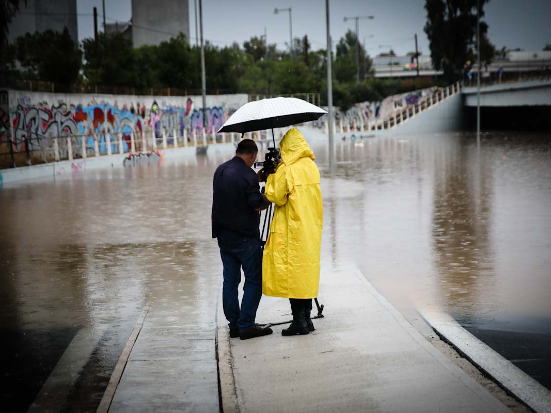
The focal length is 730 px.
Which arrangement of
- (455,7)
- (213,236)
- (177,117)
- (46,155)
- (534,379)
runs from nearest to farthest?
1. (534,379)
2. (213,236)
3. (46,155)
4. (177,117)
5. (455,7)

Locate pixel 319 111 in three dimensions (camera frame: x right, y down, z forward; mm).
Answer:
(388, -827, 6392)

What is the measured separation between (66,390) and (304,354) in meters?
1.77

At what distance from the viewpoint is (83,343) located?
6.54 m

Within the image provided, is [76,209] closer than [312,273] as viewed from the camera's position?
No

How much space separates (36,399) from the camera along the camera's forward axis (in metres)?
5.16

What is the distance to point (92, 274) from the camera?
9.56 meters

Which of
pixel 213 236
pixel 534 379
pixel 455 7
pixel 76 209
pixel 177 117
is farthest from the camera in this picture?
pixel 455 7

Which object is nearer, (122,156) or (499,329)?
(499,329)

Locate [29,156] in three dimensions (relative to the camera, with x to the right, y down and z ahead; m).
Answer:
(-9.08, -1.84, 27.13)

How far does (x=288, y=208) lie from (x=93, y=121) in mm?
33788

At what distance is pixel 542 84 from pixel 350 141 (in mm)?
14592

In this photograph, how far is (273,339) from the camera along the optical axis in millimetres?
6051

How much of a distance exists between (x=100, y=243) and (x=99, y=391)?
6.87 meters

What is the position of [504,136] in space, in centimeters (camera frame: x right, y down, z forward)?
(1677, -517, 5362)

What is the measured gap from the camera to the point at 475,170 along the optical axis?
2401cm

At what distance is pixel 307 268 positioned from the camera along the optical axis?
19.1 feet

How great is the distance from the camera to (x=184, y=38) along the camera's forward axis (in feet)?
206

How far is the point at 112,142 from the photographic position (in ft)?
120

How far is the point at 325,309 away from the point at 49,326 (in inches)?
105

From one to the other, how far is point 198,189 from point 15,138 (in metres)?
12.9

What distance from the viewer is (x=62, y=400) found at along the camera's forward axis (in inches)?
201

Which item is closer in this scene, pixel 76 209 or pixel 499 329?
pixel 499 329
